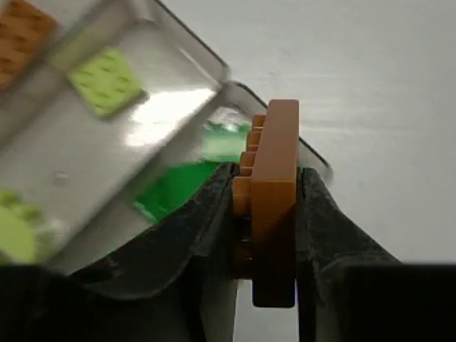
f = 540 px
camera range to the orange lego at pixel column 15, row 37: 12.9 in
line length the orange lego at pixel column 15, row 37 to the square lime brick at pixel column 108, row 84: 2.6 in
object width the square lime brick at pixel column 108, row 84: 1.3 in
